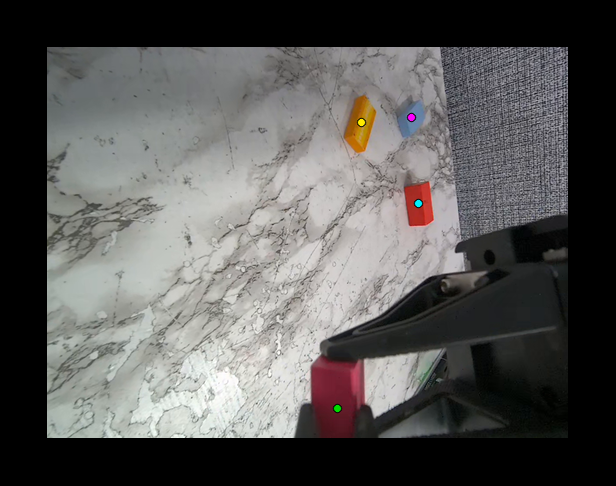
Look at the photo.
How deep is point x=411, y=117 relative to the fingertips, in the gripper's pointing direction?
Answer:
Along the tool axis, point x=411, y=117 sits beyond the tool tip by 16.5in.
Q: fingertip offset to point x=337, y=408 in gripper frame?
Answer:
The move that takes the tool tip to point x=337, y=408, in its own frame, is 0.1in right, 0.2in up and 0.0in forward.
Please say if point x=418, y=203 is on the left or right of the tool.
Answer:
To line up with point x=418, y=203, the gripper must shift right.
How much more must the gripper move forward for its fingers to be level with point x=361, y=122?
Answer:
Looking down the gripper's axis, the fingertips are behind point x=361, y=122 by 12.6in.
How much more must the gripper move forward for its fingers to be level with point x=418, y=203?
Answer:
Looking down the gripper's axis, the fingertips are behind point x=418, y=203 by 14.7in.
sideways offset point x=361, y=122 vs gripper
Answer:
I need to move sideways to line up with point x=361, y=122, and the move is 1.5in right.
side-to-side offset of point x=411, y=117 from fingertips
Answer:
The horizontal offset in the image from the tool tip to point x=411, y=117 is 4.9in right.
